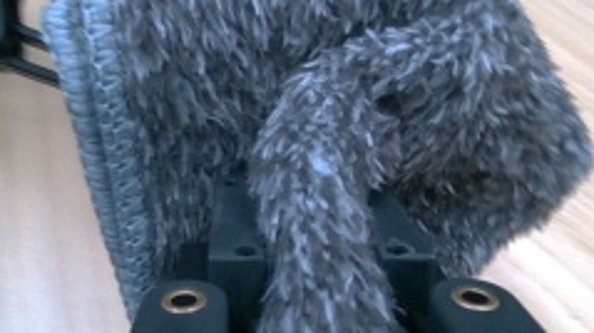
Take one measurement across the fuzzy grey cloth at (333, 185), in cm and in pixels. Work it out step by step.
Real size ≈ 8.9 cm
Edge pixels: (113, 256), (574, 108)
Size in the image = √((574 - 113)² + (256 - 108)²) = 484 px
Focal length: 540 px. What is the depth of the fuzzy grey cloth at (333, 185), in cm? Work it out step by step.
Distance from the camera = focal length × real size / size in the image = 540 × 8.9 / 484 = 9.9 cm
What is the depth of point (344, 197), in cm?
7.9
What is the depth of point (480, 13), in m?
0.094
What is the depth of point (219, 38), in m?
0.088
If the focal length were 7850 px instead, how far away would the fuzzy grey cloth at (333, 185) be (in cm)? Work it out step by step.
Distance from the camera = focal length × real size / size in the image = 7850 × 8.9 / 484 = 144.3 cm
